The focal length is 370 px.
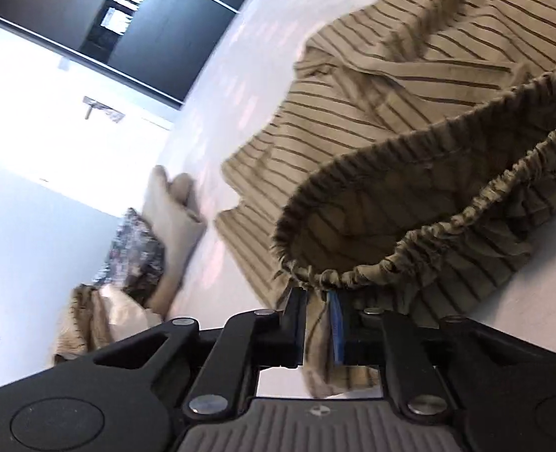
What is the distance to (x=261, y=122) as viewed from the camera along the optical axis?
54.8cm

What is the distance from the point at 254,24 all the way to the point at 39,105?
201.9 cm

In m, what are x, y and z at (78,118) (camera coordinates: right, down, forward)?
(-1.415, -0.719, 2.264)

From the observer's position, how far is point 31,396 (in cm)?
5.7

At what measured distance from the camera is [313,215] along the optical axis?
16.5 cm

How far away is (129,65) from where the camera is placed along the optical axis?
2245 millimetres

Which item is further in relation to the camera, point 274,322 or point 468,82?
point 468,82

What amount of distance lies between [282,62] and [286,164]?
348mm

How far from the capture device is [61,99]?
2163 mm

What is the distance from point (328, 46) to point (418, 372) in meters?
0.301

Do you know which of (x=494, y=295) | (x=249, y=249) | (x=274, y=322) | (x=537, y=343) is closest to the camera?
(x=274, y=322)

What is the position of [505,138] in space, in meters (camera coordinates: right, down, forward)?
(0.098, -0.038, 0.137)

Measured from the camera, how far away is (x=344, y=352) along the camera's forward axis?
3.87 inches

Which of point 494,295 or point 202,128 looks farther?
point 202,128

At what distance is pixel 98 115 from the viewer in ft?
7.534

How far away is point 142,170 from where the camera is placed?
2583 millimetres

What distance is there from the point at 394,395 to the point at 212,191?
0.590 metres

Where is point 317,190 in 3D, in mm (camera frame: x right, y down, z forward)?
(17, -15, 159)

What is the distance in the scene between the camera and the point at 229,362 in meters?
0.078

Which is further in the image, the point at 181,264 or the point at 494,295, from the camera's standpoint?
the point at 181,264

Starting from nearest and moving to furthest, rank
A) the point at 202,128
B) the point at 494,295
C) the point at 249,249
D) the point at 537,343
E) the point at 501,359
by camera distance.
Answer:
the point at 501,359
the point at 537,343
the point at 494,295
the point at 249,249
the point at 202,128

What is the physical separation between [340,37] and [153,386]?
12.09 inches

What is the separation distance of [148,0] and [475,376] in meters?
2.646
